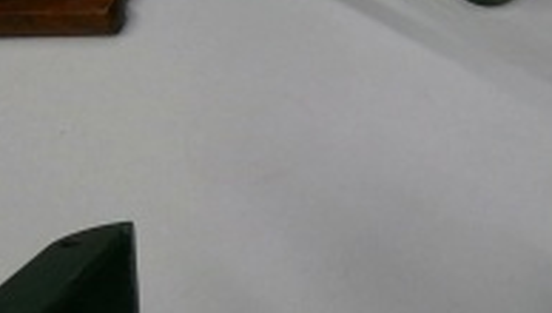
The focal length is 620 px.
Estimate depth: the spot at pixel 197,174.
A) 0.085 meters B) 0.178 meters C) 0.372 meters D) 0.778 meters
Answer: B
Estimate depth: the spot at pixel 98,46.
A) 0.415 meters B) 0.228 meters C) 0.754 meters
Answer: B
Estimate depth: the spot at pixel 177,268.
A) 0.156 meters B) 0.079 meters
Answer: A
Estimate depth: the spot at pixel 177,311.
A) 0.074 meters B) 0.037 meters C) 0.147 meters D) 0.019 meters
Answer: C
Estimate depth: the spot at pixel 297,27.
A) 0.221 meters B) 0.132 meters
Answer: A
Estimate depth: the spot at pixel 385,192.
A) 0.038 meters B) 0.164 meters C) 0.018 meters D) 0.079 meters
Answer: B
